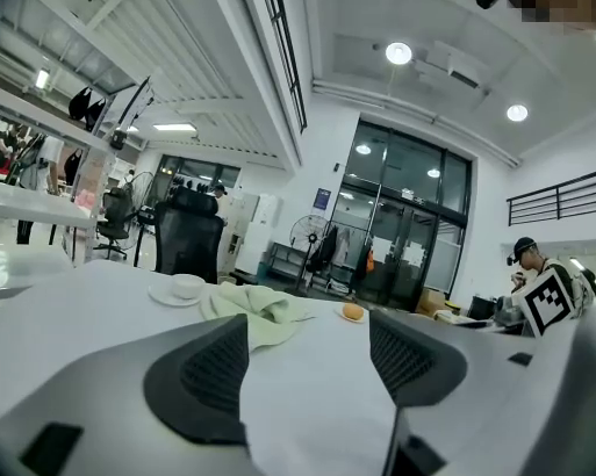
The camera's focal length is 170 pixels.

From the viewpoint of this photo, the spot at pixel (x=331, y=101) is 376 centimetres away.
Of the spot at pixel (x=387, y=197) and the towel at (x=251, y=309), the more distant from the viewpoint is the spot at pixel (x=387, y=197).
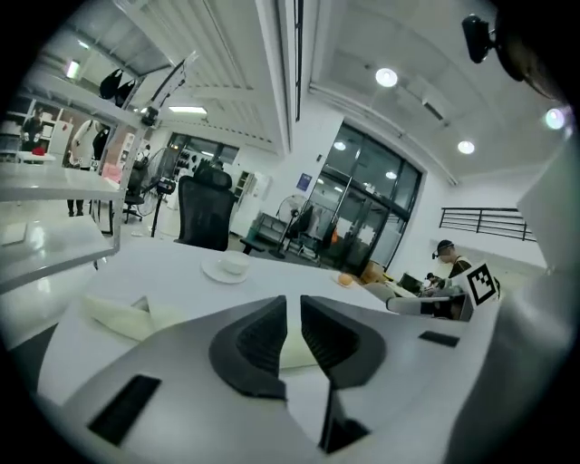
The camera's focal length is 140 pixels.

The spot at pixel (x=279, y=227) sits 358 centimetres from the camera.
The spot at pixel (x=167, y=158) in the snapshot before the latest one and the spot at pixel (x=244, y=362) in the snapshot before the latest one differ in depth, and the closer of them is the spot at pixel (x=244, y=362) in the snapshot before the latest one.
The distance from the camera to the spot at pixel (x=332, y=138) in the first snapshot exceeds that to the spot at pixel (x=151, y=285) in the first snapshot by 328 centimetres.
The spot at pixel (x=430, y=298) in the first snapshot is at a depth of 292 centimetres.
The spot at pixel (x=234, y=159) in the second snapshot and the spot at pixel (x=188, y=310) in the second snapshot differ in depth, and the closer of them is the spot at pixel (x=188, y=310) in the second snapshot.
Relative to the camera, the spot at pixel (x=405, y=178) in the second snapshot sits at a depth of 377 centimetres.
